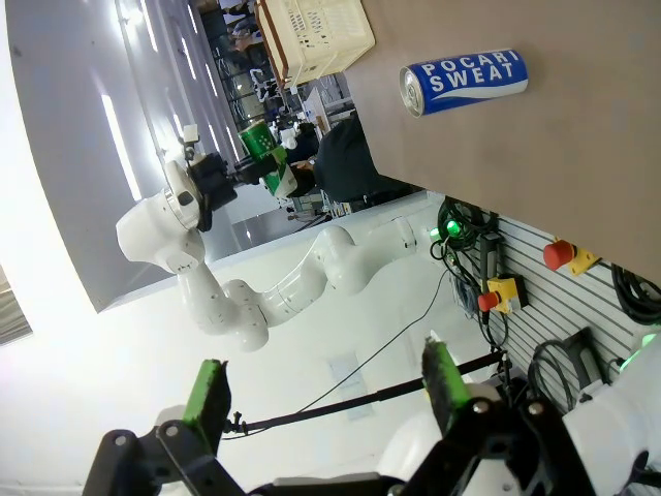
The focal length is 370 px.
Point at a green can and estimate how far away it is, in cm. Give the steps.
Location: (258, 140)
Edges: (245, 147), (271, 134)
Size in the image = √((271 - 245)² + (147 - 134)²) = 29 px
Actual size ≈ 5.0 cm
Distance from the camera = focal length · actual size / size in the image = 370 · 5.0 / 29 = 63.8 cm
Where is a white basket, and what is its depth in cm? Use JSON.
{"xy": [315, 38], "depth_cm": 68.6}
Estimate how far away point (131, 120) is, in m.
3.224
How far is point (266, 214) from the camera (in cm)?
625.1
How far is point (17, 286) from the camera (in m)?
1.820
